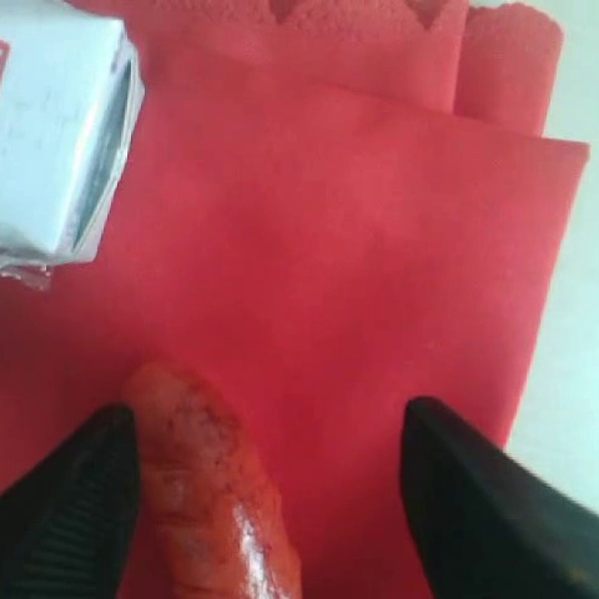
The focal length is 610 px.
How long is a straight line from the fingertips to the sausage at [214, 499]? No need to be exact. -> Distance from the claw tips to the sausage at [214, 499] is estimated at 2 cm.
